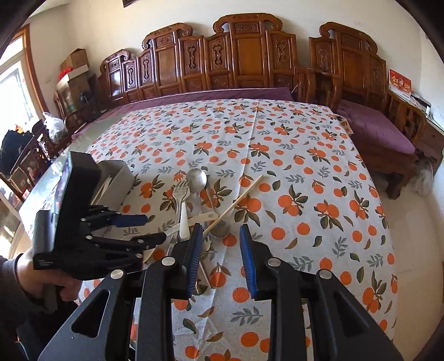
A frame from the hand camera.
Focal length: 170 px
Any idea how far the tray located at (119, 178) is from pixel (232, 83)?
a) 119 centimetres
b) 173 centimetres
a

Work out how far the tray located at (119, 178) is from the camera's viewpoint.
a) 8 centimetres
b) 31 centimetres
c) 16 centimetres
b

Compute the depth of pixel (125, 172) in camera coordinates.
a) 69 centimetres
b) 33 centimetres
b

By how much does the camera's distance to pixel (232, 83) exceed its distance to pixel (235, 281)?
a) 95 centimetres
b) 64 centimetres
a

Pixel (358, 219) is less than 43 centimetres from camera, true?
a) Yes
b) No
a

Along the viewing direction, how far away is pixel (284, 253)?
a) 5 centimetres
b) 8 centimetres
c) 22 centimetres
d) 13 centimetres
c

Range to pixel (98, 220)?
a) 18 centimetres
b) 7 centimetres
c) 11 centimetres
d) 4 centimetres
a

